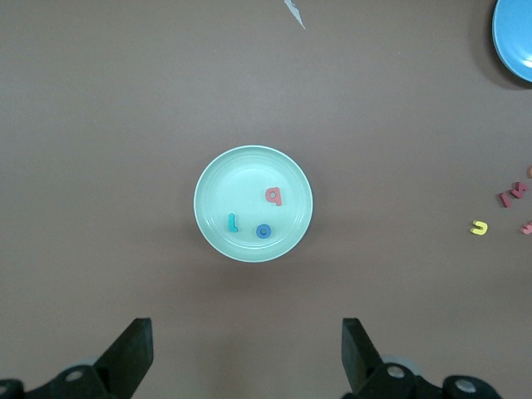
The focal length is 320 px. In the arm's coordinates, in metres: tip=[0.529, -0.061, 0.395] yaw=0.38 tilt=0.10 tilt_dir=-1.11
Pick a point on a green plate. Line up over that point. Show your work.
Green plate: pixel (253, 193)
Spot straight below the gripper: (260, 196)
Gap right in the image: about -0.012 m
Gap up in the image: about 0.006 m
Image right, in the arm's axes = (cos(yaw), sin(yaw)) = (cos(0.38), sin(0.38)) = (0.929, 0.371)
Image up, in the arm's axes = (-sin(yaw), cos(yaw)) = (-0.371, 0.929)
Move = gap right * image right + gap up * image up = -0.012 * (0.929, 0.371) + 0.006 * (-0.371, 0.929) = (-0.013, 0.001) m
New position = tip + move = (0.529, -0.061) + (-0.013, 0.001) = (0.516, -0.060) m
Length of the move = sqrt((-0.013)^2 + 0.001^2) = 0.013 m
Already lined up (within 0.02 m)? 0.013 < 0.02, so yes
